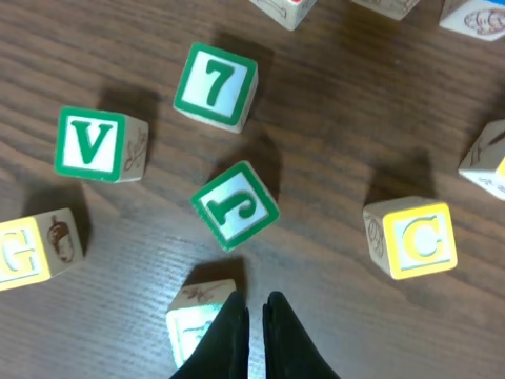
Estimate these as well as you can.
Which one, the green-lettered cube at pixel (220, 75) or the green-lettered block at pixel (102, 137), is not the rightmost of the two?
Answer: The green-lettered block
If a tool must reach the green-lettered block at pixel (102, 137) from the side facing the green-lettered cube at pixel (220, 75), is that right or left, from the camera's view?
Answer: Right
